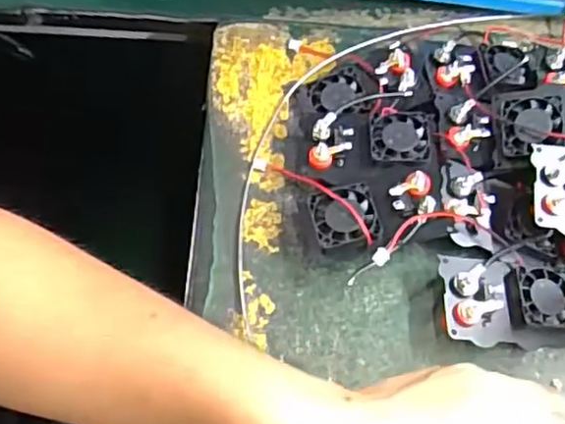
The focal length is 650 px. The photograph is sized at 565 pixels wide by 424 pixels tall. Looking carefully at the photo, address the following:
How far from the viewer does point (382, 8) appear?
0.545 metres

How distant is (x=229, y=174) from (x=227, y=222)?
4.0cm

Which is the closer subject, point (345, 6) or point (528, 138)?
point (528, 138)

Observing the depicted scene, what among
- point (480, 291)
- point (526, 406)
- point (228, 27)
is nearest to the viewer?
point (526, 406)

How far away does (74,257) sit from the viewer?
319mm

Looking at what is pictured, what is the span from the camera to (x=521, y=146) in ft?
1.422

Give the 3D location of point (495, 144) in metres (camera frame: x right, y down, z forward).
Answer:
(0.148, -0.047, 0.445)

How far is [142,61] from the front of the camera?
2.094 feet

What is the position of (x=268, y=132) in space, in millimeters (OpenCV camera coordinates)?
(-10, -58, 481)

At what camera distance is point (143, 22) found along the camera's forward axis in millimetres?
549

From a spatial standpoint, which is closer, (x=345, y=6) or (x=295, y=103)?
(x=295, y=103)

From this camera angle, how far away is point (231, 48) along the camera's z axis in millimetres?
518

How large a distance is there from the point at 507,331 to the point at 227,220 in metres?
0.194

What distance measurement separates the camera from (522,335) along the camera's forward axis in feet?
1.275

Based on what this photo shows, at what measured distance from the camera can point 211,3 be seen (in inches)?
21.46

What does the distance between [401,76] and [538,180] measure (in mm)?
128

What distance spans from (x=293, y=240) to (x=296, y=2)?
223 millimetres

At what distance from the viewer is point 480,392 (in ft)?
0.975

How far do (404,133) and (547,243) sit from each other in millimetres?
121

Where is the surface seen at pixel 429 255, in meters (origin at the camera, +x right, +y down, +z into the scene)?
(0.100, 0.029, 0.432)

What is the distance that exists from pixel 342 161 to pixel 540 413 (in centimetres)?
21.0

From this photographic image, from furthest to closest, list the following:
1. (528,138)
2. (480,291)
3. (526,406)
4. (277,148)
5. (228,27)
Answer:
(228,27) > (277,148) > (528,138) > (480,291) > (526,406)

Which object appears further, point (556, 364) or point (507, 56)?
point (507, 56)
